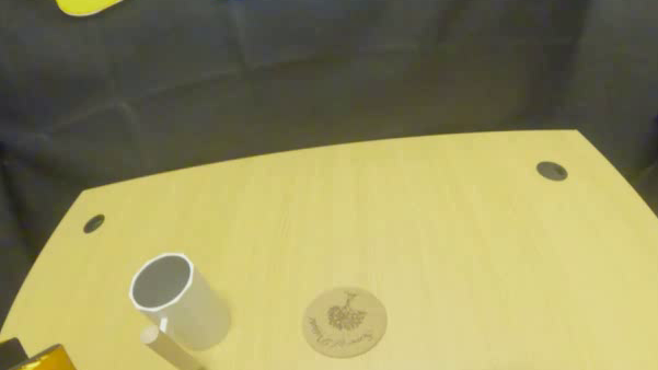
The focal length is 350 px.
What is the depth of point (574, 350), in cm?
31.8
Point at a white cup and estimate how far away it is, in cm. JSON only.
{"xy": [177, 301], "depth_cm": 31.6}
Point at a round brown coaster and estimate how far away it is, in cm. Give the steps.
Position in the image: (343, 320)
Edge pixels: (302, 322), (385, 322)
Size in the image = 385 - 302 = 83 px
Physical size ≈ 9.6 cm
Depth = focal length × physical size / size in the image = 350 × 9.6 / 83 = 40.5 cm
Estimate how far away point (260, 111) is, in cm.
64.9
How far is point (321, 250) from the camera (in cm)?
48.7
